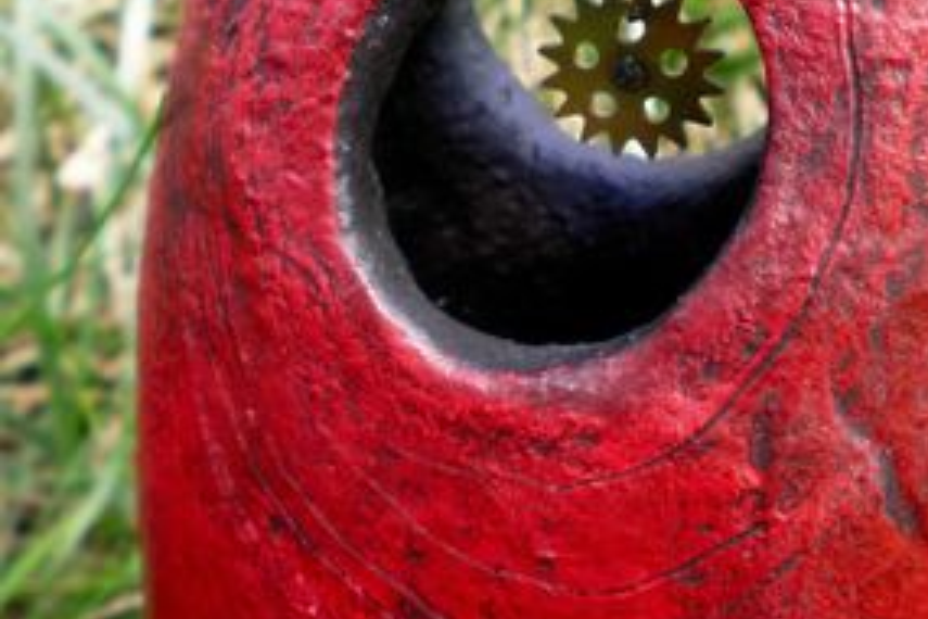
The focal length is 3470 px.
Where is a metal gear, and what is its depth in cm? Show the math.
Location: (630, 66)
Endpoints: (551, 17), (711, 122)
Span in pixels = sqrt((711 - 551)^2 + (122 - 17)^2) = 191 px
True span ≈ 2.5 cm
Distance = focal length * true span / span in pixels = 3470 * 2.5 / 191 = 45.4 cm
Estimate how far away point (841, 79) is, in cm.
38.9
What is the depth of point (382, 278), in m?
0.409
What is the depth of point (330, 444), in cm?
40.9
